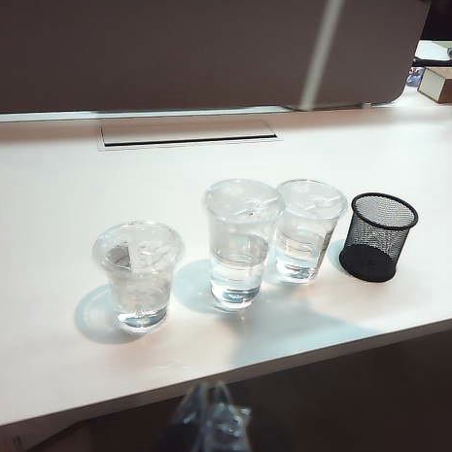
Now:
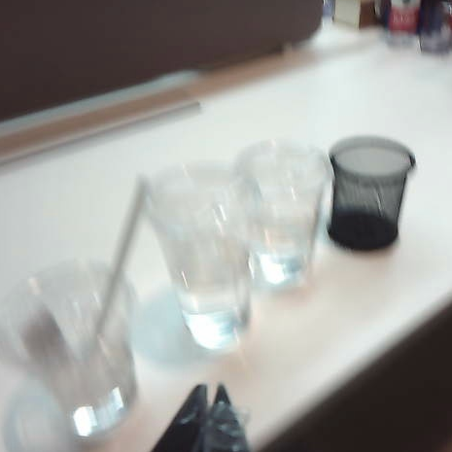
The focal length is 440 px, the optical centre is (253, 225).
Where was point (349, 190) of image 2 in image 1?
[361, 227]
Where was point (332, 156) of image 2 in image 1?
[354, 200]
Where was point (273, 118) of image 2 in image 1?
[331, 161]
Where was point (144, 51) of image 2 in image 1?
[245, 83]
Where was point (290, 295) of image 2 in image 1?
[291, 293]
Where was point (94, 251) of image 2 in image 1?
[164, 223]
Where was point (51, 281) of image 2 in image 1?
[135, 228]
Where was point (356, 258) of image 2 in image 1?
[352, 283]
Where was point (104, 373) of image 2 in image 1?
[150, 294]
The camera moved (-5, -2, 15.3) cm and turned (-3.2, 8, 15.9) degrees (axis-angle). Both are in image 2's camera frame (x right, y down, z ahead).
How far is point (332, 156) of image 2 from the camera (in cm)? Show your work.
In image 1: (354, 200)
Lens distortion: small
Corrected for the turn = (354, 200) rotated by (3.2, -8, -15.9) degrees = (278, 158)
Parallax in x = 278 − 332 = -54 px
Pixels from centre = 278 − 253 = 25 px
Depth = (focal length × move right − pixels from centre × move ahead) / parallax = (440 × (-5) − 25 × 15.3) / (-54) = (-2200 − 382.5) / (-54) = -2582.5 / (-54) = 47.8 cm
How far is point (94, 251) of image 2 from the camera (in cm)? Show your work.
In image 1: (164, 223)
Lens distortion: small
Corrected for the turn = (164, 223) rotated by (3.2, -8, -15.9) degrees = (98, 232)
Parallax in y = 232 − 251 = -19 px
Pixels from centre = 232 − 225 = 7 px
Depth = (focal length × move down − pixels from centre × move ahead) / parallax = (440 × (-2) − 7 × 15.3) / (-19) = (-880 − 107.1) / (-19) = -987.1 / (-19) = 52.0 cm
